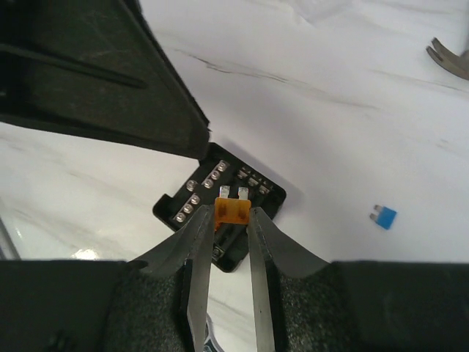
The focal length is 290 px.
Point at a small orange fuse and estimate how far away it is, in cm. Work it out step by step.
Location: (231, 210)
Endpoints: (215, 207), (250, 207)
Size in pixels = 250 - 215 = 35 px
True size ≈ 1.8 cm
Depth = focal length * true size / size in pixels = 290 * 1.8 / 35 = 14.9 cm
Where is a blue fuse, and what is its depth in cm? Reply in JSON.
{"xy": [385, 216], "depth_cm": 26.4}
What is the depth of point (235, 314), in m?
0.247
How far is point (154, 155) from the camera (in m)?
0.303
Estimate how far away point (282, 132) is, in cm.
30.2
